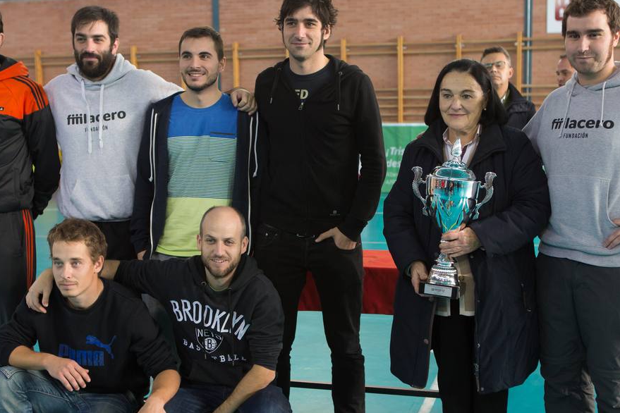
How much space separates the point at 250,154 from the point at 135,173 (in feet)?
1.93

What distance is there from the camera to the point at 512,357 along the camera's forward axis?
9.67ft

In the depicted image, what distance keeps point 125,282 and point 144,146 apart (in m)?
0.62

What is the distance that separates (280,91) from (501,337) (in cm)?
142

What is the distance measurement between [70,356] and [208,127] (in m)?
1.15

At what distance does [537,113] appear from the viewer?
3.15 metres

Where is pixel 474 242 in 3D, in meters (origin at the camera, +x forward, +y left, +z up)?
(2.91, -0.61, -0.13)

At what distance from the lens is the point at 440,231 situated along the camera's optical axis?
10.0 feet

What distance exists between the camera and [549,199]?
9.80 feet

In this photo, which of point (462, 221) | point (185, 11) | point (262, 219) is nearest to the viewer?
point (462, 221)

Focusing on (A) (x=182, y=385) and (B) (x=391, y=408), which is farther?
(B) (x=391, y=408)

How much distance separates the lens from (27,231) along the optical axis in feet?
12.2

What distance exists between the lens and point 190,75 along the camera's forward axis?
11.1 ft

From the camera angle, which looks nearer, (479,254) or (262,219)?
(479,254)

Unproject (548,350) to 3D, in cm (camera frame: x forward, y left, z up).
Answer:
(302, -93, -56)

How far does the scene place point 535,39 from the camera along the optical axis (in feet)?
52.1

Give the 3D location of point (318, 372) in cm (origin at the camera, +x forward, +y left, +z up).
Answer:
(482, -5, -104)

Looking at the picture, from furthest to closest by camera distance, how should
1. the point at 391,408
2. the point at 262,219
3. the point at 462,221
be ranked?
the point at 391,408 → the point at 262,219 → the point at 462,221

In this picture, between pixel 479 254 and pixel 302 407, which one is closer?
pixel 479 254

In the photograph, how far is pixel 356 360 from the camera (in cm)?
358

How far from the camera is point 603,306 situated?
112 inches

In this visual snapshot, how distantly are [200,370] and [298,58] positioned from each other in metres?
1.41

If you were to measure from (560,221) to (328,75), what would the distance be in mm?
1170
